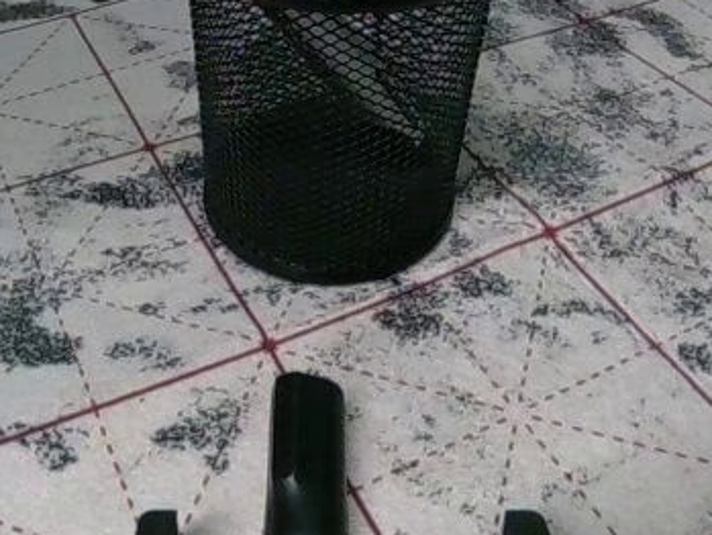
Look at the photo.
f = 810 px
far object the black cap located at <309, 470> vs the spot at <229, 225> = the spot at <229, 225>
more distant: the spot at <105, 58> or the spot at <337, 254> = the spot at <105, 58>
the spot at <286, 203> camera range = 9 inches
